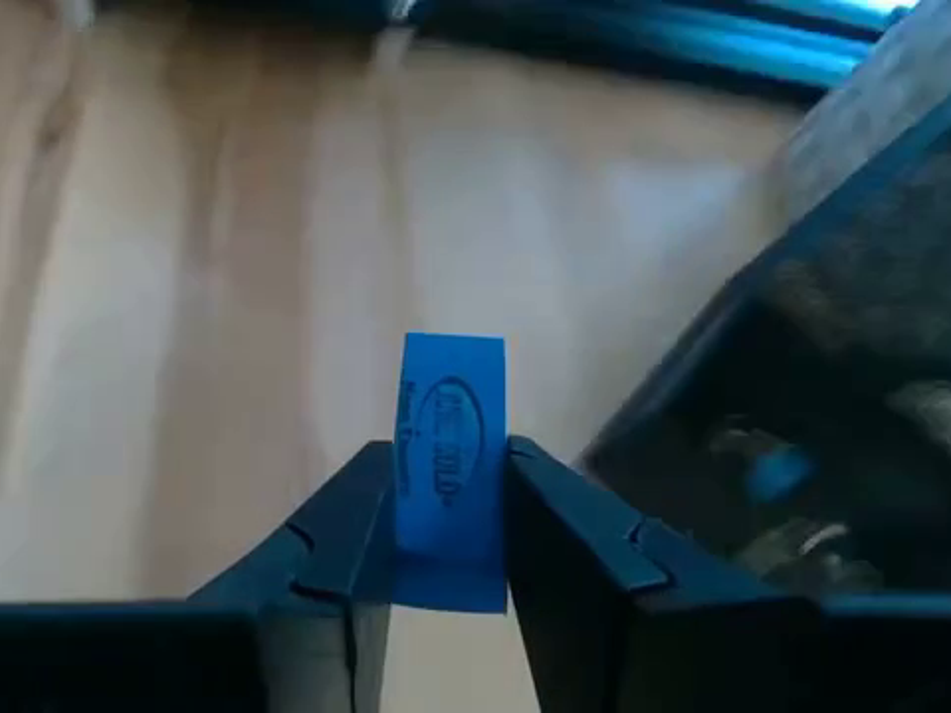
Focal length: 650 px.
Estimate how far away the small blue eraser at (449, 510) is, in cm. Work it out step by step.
True size ≈ 4.3 cm
Edges: (448, 610), (452, 335)
Size in the image = √((452 − 448)² + (610 − 335)²) = 275 px
Distance = focal length × true size / size in the image = 650 × 4.3 / 275 = 10.2 cm
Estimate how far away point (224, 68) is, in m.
0.215
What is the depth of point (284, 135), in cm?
20.6
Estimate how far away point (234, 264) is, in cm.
17.9
